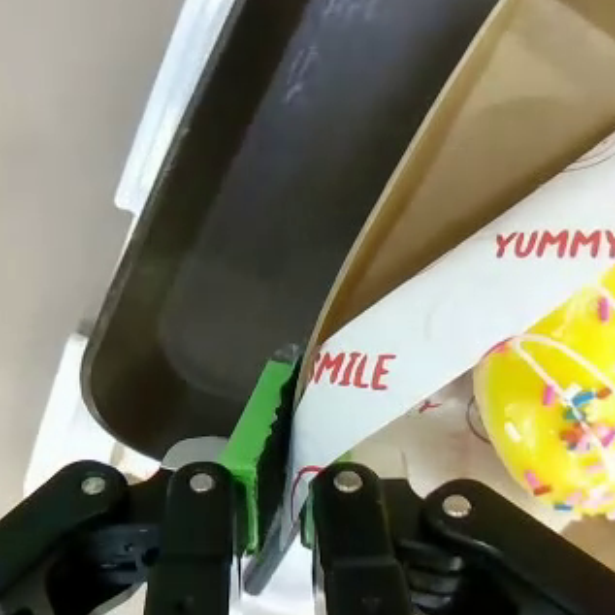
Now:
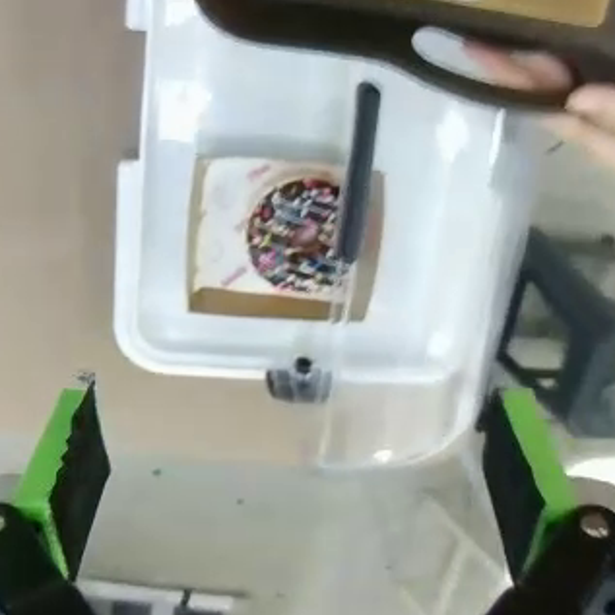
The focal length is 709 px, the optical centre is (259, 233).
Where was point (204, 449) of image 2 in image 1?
hidden
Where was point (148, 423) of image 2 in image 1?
hidden
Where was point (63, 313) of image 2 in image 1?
out of view
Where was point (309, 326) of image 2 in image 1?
hidden
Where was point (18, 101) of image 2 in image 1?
out of view
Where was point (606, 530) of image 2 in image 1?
on the gripper
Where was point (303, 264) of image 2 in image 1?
hidden
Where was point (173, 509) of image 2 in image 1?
hidden
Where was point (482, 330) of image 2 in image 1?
hidden
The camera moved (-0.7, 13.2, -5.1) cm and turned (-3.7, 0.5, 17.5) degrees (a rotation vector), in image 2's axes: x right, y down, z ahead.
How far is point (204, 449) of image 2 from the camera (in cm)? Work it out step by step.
In image 1: hidden, so can't triangulate
Depth by eye ~ 64.9 cm
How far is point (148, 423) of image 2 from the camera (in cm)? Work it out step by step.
In image 1: hidden, so can't triangulate
Depth by eye ~ 63.3 cm
